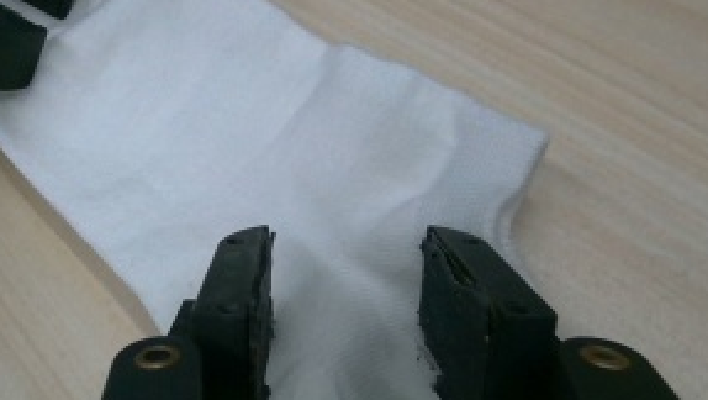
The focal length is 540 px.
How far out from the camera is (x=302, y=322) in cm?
9.6

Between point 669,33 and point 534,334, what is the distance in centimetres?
11.1

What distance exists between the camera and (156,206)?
4.80 inches

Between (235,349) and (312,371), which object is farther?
(312,371)

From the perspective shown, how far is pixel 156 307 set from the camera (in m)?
0.104

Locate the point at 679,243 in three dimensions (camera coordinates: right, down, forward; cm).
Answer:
(6.9, 0.9, 12.0)

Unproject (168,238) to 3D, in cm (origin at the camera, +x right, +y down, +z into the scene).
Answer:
(-4.1, 0.8, 11.4)

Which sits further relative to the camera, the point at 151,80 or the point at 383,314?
the point at 151,80

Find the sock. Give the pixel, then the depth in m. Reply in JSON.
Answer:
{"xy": [272, 127], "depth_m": 0.128}

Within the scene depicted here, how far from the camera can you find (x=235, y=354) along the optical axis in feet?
0.216

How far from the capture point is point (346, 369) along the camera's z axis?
9.1cm

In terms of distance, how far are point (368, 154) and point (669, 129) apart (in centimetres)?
7.3

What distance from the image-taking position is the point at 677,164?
12.9 cm

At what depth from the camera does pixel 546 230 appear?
124 millimetres

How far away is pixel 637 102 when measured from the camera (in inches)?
5.39

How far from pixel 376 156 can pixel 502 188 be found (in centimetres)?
2.6

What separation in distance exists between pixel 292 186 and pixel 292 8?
7.2 centimetres
